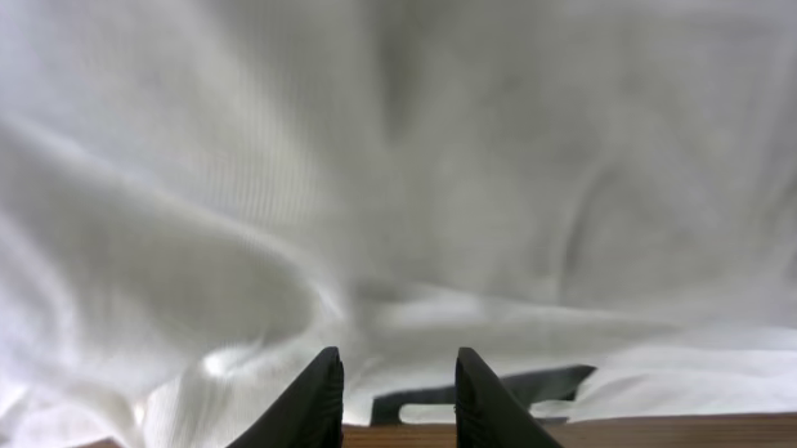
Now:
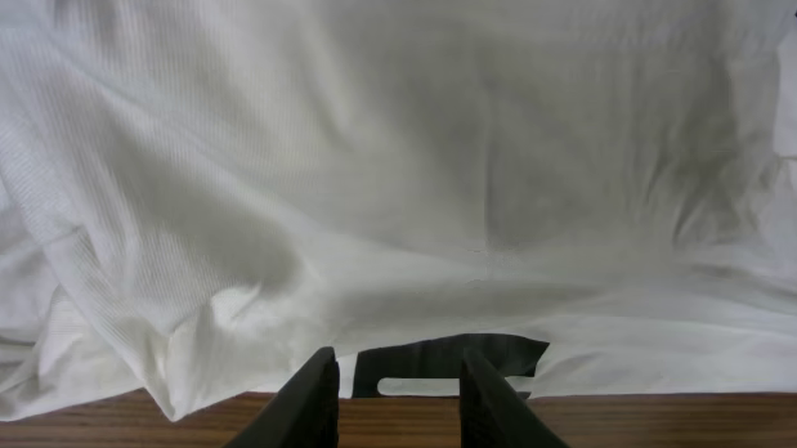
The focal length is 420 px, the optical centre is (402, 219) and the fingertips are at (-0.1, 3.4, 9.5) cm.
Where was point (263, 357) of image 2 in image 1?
[267, 399]
